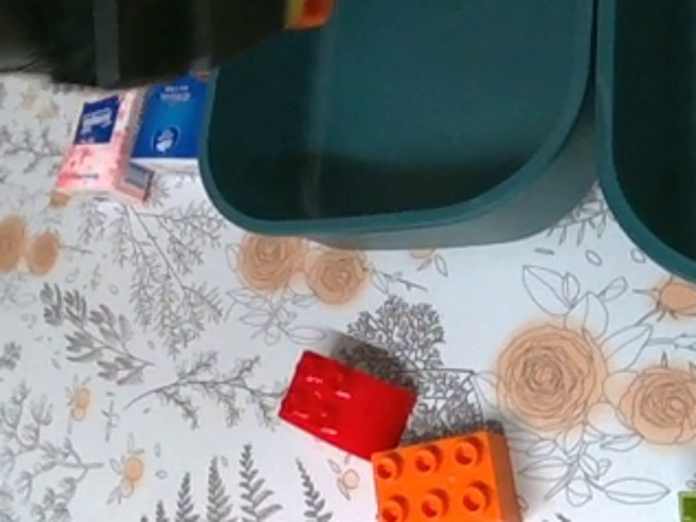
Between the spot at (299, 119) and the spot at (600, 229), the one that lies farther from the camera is the spot at (299, 119).
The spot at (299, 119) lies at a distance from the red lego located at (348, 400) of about 141 mm.
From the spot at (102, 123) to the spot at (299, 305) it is 166 mm.
